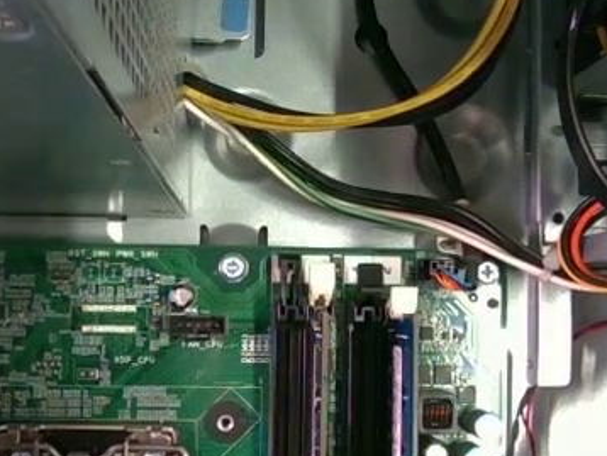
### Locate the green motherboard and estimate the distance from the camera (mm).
[44, 373], 181 mm

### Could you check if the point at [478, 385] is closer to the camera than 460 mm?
Yes.

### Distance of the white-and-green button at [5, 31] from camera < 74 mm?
Not in frame.

